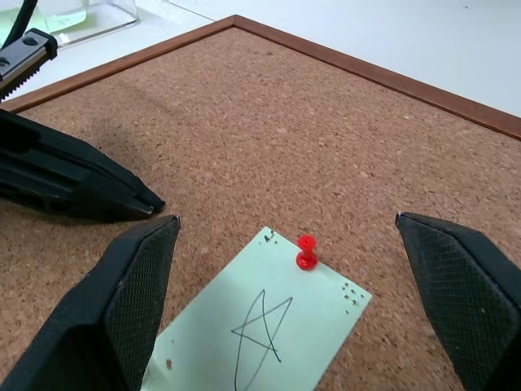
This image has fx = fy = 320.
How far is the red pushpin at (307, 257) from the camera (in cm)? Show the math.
Actual size ≈ 1.4 cm
Endpoints: (307, 234), (307, 270)
Size in the image = 270 − 234 = 36 px
Depth = focal length × actual size / size in the image = 320 × 1.4 / 36 = 12.4 cm
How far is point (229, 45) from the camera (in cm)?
26.1
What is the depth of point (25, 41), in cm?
14.0
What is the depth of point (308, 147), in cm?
17.2
